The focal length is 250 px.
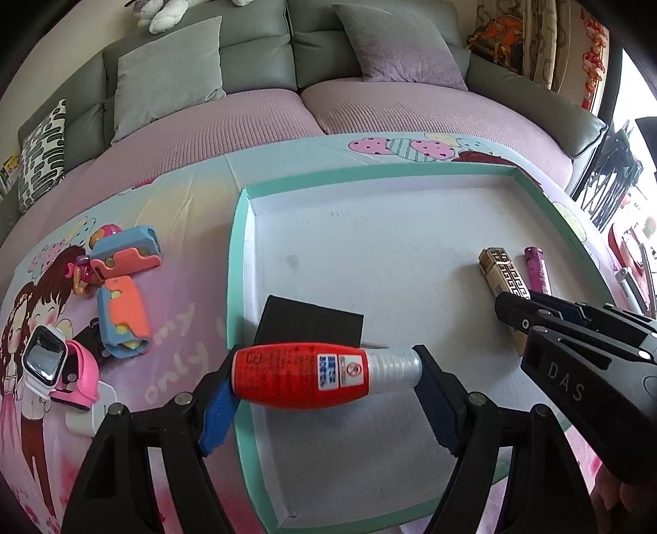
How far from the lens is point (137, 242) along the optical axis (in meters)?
0.17

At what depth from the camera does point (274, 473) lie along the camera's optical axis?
0.10 metres

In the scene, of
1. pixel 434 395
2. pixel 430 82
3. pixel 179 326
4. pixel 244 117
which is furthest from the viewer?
pixel 430 82

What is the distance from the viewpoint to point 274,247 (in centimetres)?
18.6

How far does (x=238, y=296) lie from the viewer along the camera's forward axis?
14.0 cm

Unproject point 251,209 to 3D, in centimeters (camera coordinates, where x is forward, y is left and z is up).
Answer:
(19.7, 6.3, 6.1)

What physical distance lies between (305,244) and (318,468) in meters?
0.15

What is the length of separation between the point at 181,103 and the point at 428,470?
0.89 meters

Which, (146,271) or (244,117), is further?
(244,117)

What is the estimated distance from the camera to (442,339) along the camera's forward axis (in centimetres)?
14.0

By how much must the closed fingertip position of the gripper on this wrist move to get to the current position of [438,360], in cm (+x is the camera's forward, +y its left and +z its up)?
(0.3, -6.6, -1.1)

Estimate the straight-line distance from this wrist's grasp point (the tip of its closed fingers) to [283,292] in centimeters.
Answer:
5.3

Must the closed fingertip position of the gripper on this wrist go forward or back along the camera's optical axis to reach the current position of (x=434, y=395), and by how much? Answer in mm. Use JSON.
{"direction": "back", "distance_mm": 50}

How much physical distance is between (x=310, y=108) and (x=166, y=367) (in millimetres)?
642

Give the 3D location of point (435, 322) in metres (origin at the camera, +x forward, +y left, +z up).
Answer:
(0.147, -0.067, -0.025)

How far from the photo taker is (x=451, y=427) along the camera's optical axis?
65 millimetres

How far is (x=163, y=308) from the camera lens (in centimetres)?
16.5

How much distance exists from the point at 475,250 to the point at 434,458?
0.505 feet

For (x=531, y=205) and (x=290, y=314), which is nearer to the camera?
(x=290, y=314)

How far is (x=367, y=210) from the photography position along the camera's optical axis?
204 mm

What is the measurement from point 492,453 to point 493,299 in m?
0.13

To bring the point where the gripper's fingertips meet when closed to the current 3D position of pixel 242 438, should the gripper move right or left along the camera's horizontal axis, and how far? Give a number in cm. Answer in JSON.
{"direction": "left", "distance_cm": 3.8}

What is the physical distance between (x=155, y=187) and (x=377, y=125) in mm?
373

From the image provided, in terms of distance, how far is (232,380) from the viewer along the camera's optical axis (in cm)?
8.8

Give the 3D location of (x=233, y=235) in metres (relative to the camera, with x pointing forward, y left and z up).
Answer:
(0.158, 0.062, 0.032)

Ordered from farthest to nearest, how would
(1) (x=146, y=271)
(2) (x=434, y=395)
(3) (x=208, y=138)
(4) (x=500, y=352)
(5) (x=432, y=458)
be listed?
(3) (x=208, y=138) → (1) (x=146, y=271) → (4) (x=500, y=352) → (5) (x=432, y=458) → (2) (x=434, y=395)

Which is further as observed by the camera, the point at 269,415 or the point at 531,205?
the point at 531,205
